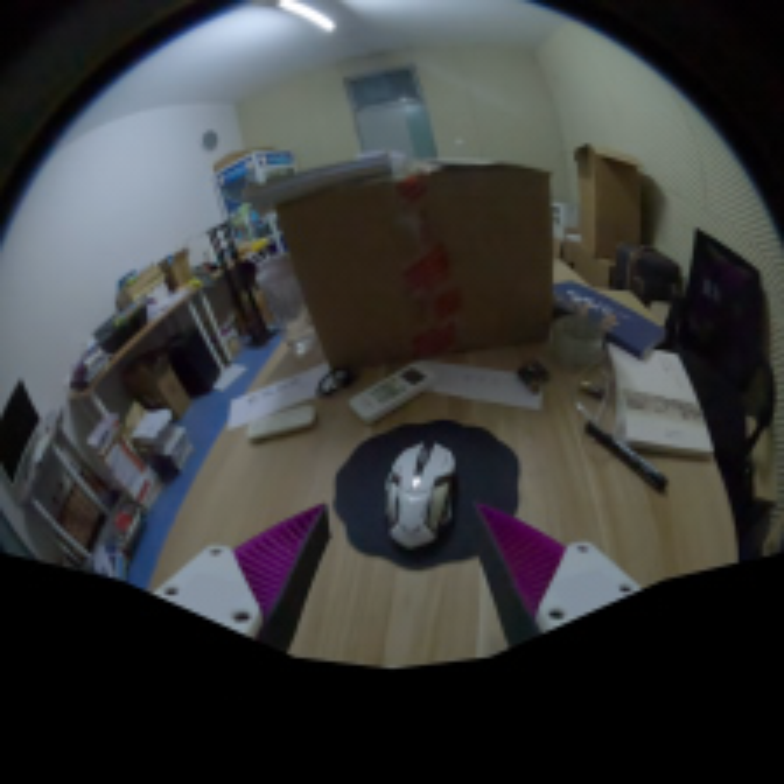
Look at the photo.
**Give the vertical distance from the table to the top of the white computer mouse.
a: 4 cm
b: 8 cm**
a

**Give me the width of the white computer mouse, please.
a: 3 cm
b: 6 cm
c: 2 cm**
b

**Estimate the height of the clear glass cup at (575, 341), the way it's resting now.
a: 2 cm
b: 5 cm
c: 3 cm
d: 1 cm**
b

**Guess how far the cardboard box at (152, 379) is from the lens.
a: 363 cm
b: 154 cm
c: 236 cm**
b

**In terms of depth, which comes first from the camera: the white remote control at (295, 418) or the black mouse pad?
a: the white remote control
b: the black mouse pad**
b

